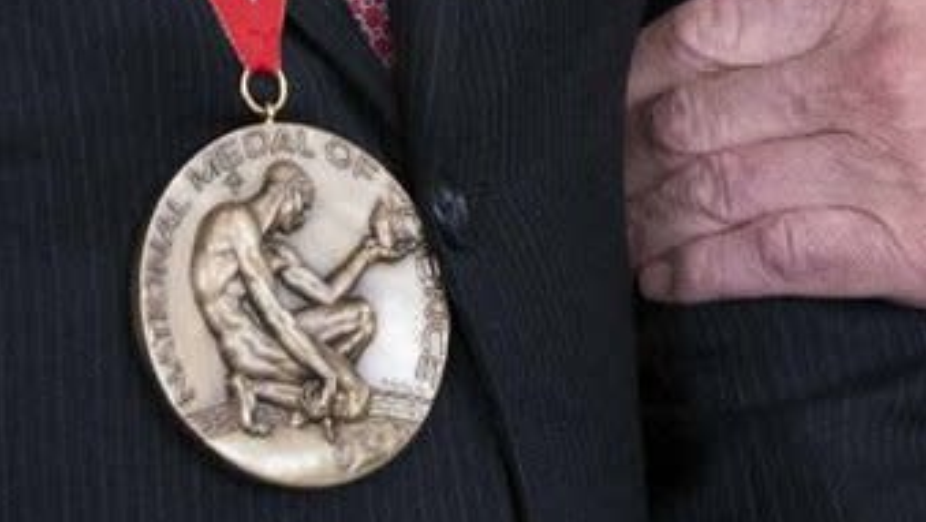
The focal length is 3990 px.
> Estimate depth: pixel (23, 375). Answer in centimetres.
77.6 cm
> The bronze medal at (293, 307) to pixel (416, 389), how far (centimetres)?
3.3 cm
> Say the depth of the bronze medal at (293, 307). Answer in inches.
31.5 in
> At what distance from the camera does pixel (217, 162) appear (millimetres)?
792 mm
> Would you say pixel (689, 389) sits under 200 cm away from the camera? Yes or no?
yes
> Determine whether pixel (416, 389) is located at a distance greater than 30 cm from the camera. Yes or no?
yes
